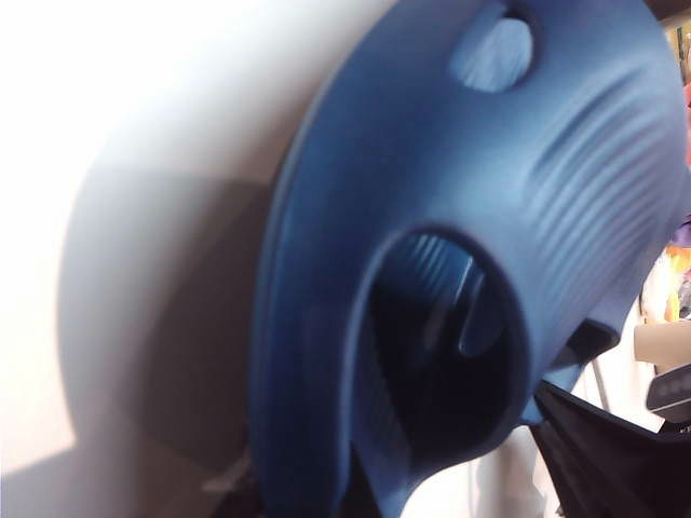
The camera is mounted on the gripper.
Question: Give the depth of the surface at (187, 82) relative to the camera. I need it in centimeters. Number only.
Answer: 12.1

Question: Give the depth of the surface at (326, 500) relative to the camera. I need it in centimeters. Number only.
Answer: 8.4

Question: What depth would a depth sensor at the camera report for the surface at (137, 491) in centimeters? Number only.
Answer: 10.6

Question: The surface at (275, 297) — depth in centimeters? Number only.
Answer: 8.6

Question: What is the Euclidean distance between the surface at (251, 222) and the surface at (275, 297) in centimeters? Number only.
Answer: 5.4

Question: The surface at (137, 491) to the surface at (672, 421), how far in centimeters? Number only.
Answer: 31.1

